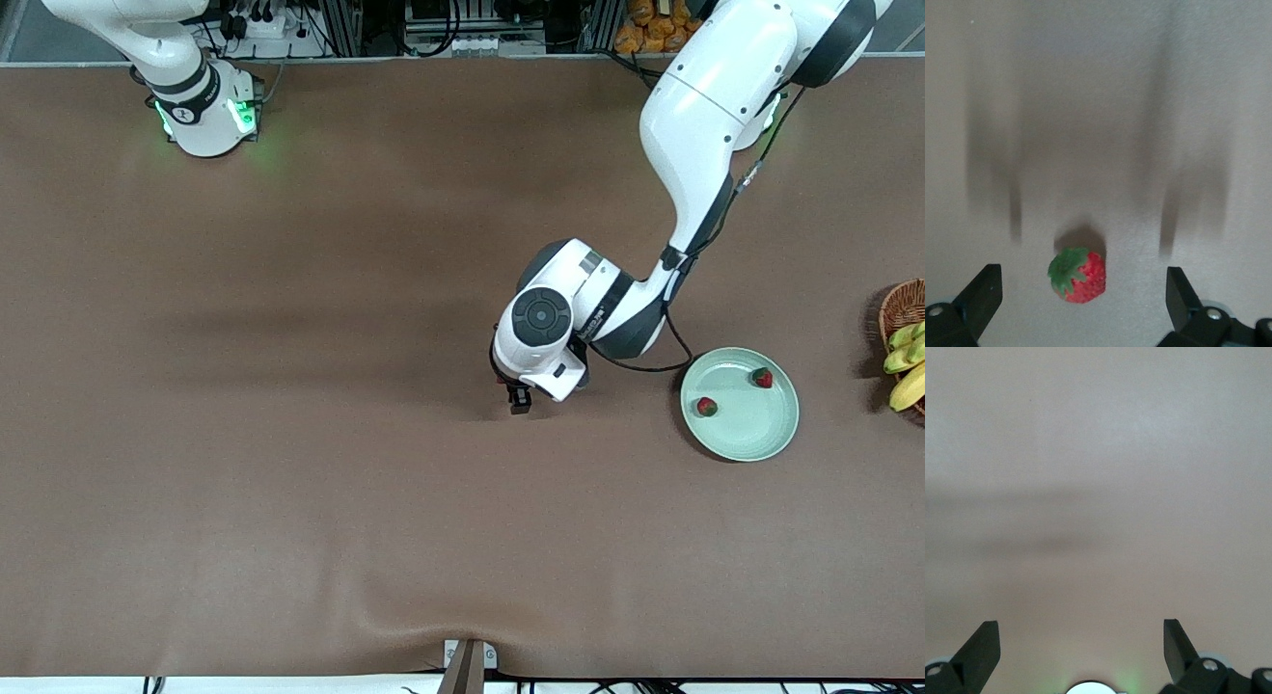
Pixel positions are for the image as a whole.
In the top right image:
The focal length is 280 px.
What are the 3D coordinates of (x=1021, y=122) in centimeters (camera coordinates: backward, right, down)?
(-16.5, -4.5, -3.0)

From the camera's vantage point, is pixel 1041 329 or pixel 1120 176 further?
pixel 1041 329

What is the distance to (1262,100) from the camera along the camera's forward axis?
14.5 cm

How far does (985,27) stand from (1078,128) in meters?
0.077

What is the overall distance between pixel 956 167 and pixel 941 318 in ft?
0.328

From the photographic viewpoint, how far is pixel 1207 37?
14.3 centimetres

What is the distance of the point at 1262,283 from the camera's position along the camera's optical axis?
162 mm

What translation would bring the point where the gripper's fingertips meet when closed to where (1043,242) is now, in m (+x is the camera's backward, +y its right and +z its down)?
(-0.014, -0.027, -0.020)

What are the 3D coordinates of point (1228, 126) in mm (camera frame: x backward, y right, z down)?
(-150, 70, -25)

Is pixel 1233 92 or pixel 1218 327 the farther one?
pixel 1233 92

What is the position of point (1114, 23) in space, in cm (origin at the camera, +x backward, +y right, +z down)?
(-14.8, 0.9, -7.9)

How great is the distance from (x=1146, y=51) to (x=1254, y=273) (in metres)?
0.141

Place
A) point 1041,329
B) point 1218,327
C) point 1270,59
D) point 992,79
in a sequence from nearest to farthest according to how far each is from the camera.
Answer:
point 1218,327 < point 1270,59 < point 992,79 < point 1041,329

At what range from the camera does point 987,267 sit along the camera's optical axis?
14.3 centimetres

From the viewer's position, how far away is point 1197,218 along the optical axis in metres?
0.161

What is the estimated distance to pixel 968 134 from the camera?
171 millimetres

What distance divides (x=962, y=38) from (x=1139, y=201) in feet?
0.453

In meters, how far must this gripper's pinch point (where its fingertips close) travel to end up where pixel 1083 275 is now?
0.017

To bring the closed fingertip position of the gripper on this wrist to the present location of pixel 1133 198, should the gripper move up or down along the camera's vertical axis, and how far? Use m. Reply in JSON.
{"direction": "up", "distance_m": 0.049}

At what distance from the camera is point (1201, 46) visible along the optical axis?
0.474 feet

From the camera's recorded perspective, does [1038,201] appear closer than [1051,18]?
No

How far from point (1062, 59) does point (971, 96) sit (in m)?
0.059

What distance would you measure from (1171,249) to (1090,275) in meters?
0.051

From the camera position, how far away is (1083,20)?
0.150 metres

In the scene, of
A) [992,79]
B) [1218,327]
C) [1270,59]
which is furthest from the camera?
[992,79]

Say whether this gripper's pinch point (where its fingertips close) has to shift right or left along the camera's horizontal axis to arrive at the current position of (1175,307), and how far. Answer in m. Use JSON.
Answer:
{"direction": "right", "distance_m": 0.045}

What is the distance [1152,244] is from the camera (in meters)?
0.168
